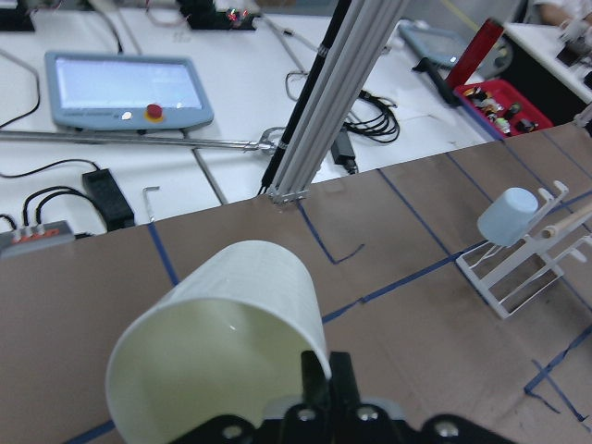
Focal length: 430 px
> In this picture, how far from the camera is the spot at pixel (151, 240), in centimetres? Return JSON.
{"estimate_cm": 61.0}
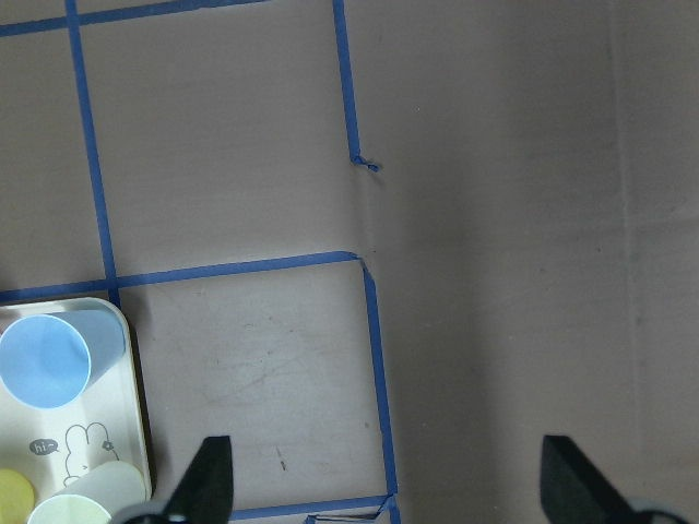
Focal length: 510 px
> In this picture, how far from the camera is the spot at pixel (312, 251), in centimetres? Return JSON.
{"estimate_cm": 47.2}
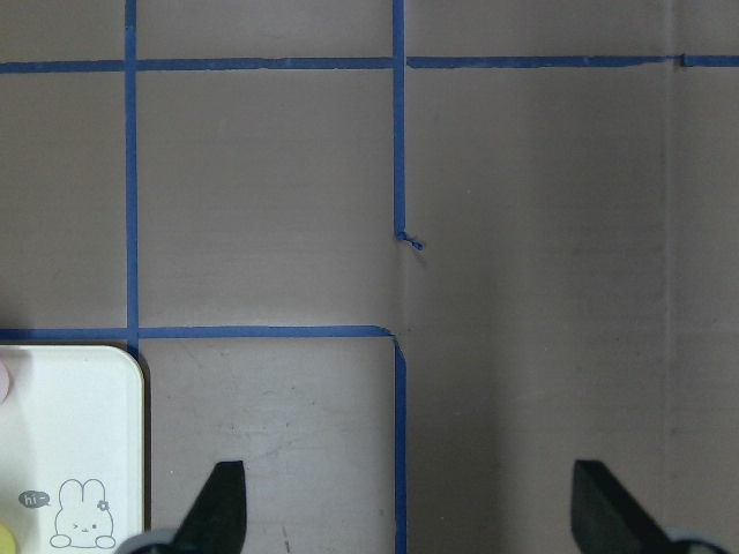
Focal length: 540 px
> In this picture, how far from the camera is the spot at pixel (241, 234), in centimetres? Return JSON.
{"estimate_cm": 48.3}
